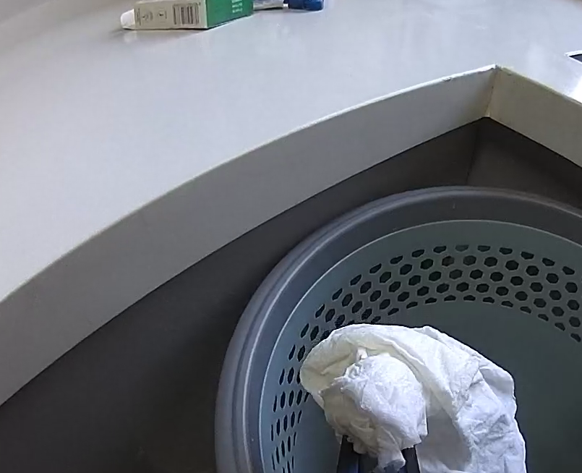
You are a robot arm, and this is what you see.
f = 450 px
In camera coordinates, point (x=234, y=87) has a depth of 0.213 metres.
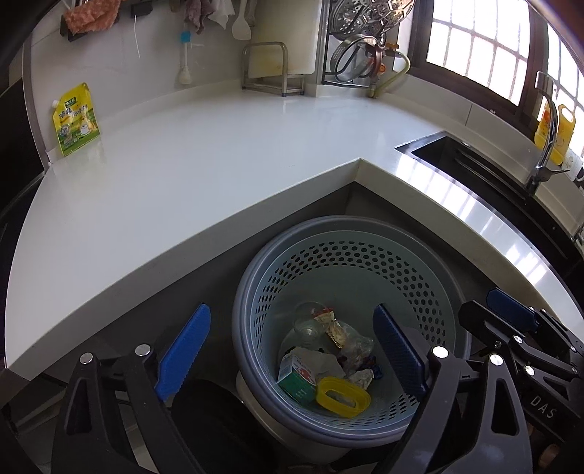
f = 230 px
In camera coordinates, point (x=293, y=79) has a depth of 0.510 metres.
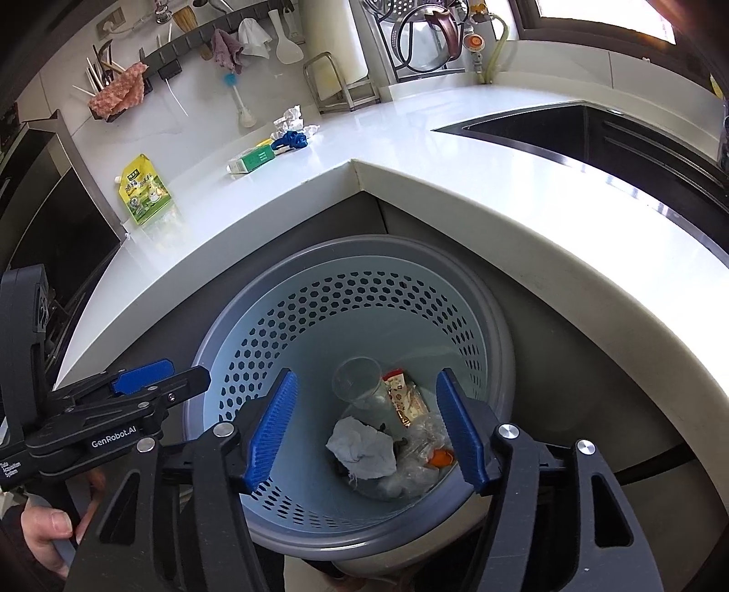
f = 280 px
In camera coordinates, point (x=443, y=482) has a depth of 0.114 metres.
